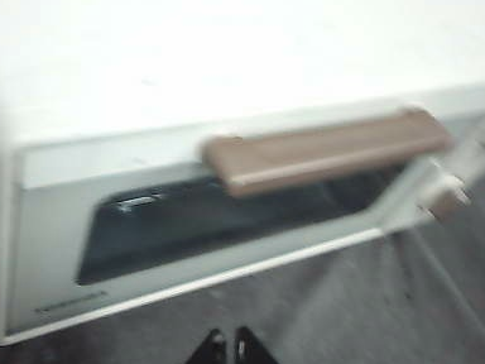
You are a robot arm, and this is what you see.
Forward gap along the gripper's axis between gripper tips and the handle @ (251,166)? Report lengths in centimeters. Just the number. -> 11.8
